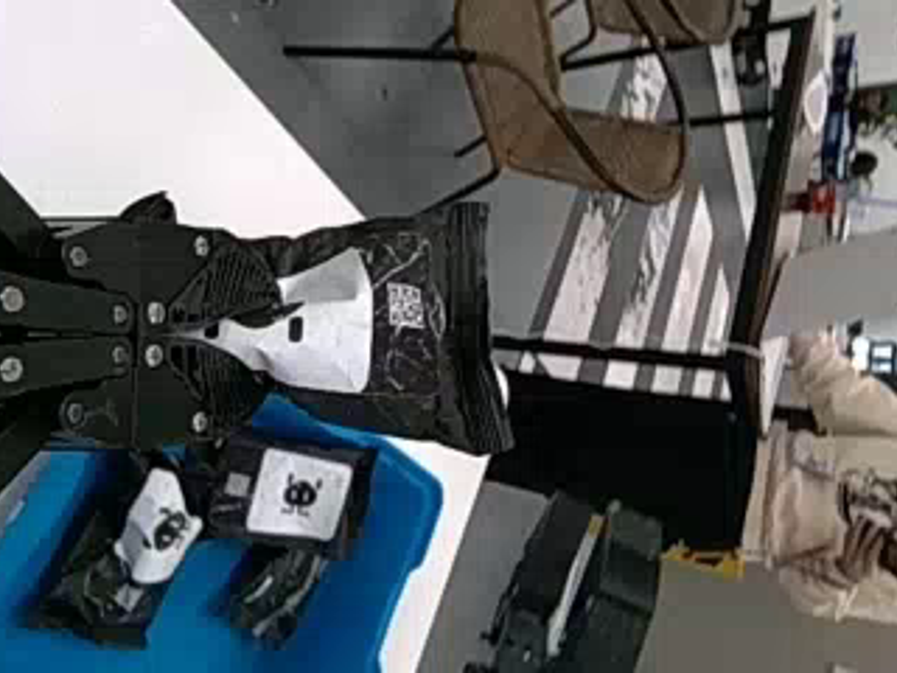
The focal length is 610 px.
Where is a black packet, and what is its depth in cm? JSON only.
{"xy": [290, 497], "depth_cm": 42.7}
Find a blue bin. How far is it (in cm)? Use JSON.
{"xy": [340, 618], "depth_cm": 52.1}
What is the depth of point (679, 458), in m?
1.595
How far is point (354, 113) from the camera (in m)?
1.562
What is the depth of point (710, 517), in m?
1.500
